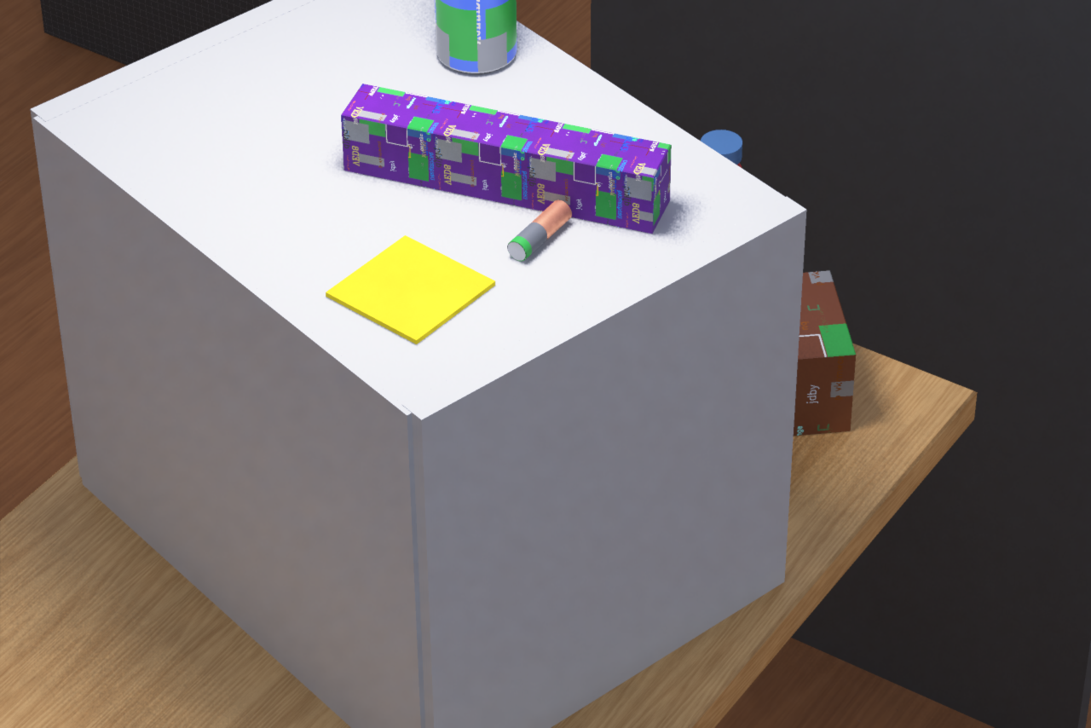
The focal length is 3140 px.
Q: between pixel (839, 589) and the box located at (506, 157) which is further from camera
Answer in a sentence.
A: Pixel (839, 589), it's more distant.
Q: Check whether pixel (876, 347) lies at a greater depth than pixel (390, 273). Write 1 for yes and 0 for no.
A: 1
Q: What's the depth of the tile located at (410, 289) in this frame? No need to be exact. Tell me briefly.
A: 1.9 metres, roughly.
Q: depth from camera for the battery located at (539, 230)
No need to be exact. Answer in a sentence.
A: It's 1.9 metres away.
